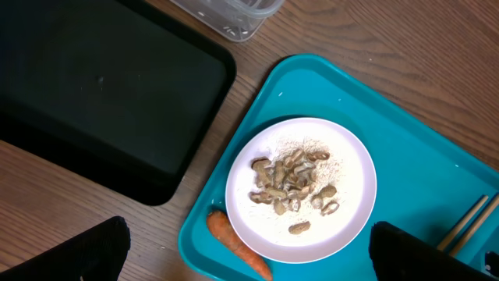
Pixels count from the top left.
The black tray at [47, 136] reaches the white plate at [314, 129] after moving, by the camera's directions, 12.1 inches to the right, 0.3 inches up and 0.5 inches forward.
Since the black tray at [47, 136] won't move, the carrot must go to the left in the image to meet it.
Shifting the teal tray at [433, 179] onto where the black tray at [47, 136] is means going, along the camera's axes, 18.9 inches to the left, 2.3 inches up and 2.0 inches back.
